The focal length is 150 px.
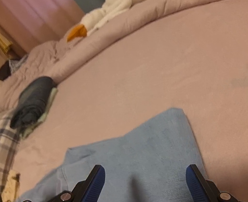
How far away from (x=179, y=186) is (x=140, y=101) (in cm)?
16.2

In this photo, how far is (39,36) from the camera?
1304 mm

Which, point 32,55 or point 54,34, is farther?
point 54,34

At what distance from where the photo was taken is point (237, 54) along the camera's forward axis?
195 mm

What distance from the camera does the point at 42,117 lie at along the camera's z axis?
0.527 metres

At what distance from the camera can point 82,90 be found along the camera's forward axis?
0.447 m

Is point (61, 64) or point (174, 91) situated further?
point (61, 64)

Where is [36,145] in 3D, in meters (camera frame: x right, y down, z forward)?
(-0.312, 0.137, 0.444)

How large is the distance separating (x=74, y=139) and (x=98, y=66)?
0.279 metres

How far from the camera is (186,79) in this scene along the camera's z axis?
0.743 ft

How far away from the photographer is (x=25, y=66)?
100.5cm

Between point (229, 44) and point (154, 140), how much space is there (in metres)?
0.235

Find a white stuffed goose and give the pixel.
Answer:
(128, 1)

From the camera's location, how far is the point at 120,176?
0.163 meters

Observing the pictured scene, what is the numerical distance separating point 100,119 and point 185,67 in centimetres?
18.8

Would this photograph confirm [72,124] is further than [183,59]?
Yes

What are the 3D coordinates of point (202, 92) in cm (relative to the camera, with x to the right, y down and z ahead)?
(10.9, -1.5, 19.0)

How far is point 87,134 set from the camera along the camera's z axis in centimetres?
29.0
